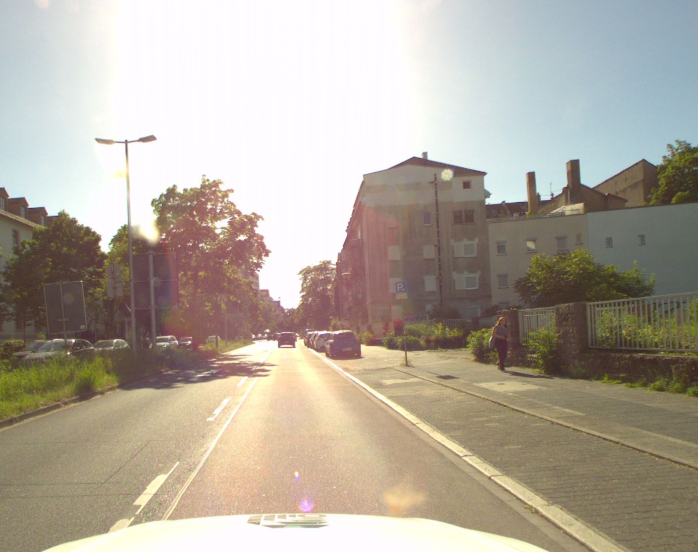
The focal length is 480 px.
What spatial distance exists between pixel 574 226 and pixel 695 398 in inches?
2033

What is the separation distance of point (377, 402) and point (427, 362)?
982 centimetres

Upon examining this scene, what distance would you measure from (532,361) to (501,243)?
146ft

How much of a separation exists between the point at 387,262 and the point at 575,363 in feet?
143

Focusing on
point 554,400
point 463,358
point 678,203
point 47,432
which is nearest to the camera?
point 47,432

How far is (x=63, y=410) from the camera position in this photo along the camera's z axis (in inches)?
359

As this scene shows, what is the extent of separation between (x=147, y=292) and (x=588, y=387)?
19.7 meters

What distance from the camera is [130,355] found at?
15917mm

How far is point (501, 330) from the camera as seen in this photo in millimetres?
15121

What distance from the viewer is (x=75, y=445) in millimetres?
6102

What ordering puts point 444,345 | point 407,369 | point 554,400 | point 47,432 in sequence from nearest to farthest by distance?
point 47,432 → point 554,400 → point 407,369 → point 444,345

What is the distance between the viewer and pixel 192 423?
7.63 meters

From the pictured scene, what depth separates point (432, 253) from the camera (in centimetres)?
5688

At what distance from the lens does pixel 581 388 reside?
1060cm

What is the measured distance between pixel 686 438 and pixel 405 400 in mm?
5183

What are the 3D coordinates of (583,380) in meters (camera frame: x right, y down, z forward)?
(5.35, 2.45, 12.04)

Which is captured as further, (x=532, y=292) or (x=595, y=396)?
(x=532, y=292)

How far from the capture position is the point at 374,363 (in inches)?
837

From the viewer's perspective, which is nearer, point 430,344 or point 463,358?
point 463,358

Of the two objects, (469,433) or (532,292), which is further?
(532,292)

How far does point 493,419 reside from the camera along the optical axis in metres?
8.16

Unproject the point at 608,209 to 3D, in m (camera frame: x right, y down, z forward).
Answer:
(26.63, -6.53, 56.61)

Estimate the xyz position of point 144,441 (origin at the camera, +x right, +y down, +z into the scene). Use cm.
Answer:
(-289, 228, 630)
